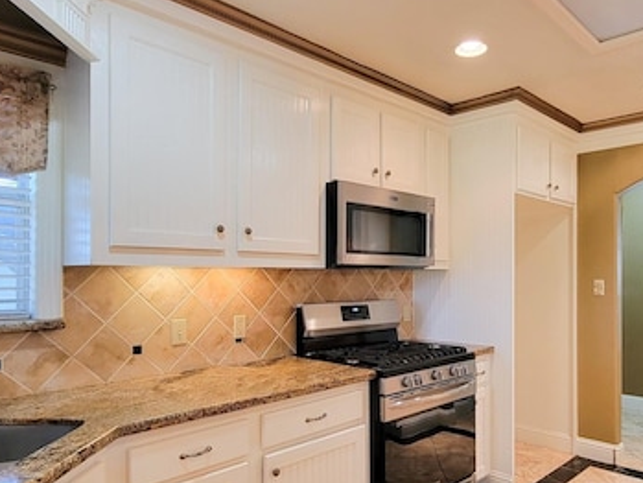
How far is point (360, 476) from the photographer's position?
86.8 inches

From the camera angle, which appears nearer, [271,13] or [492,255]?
[271,13]

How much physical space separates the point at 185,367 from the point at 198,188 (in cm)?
80

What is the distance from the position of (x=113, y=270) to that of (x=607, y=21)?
2.30 metres

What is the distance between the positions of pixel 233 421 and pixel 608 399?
2851 mm

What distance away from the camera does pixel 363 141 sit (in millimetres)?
2777

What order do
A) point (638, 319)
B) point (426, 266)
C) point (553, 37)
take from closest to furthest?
point (553, 37) → point (426, 266) → point (638, 319)

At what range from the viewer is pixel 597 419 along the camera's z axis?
337cm

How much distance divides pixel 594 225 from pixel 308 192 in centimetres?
228

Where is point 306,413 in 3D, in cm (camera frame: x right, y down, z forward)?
(-5, 70, 202)

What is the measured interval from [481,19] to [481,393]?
6.46 feet

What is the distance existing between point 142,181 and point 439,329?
6.60 ft

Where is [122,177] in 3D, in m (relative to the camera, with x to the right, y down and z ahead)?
(-0.69, -0.21, 1.97)

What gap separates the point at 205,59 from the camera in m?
2.22

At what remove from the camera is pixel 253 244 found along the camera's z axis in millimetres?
2280

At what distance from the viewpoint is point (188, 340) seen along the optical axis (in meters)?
2.35

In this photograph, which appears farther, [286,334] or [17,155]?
[286,334]

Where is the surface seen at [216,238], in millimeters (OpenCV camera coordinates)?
(-411, 3, 2169)

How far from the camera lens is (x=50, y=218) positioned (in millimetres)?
2076

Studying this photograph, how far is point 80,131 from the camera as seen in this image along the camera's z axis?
2.01 m

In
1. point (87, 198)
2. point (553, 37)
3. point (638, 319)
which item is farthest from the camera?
point (638, 319)

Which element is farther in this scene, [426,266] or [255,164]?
[426,266]

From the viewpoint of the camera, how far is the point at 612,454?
3.26m
